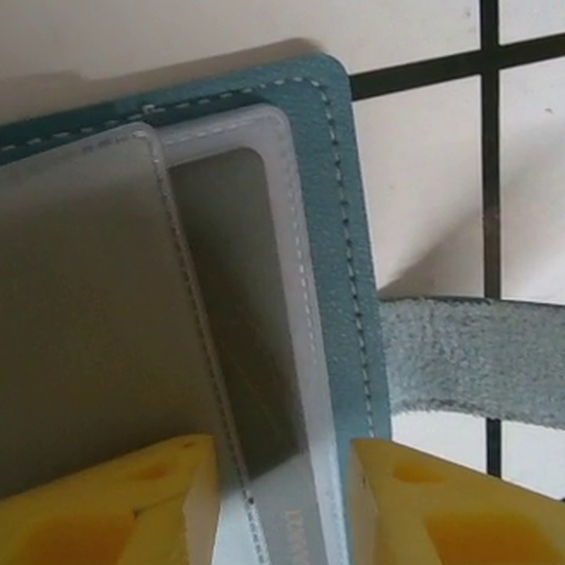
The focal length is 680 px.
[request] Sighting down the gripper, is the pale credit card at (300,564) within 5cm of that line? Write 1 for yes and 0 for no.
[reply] 1
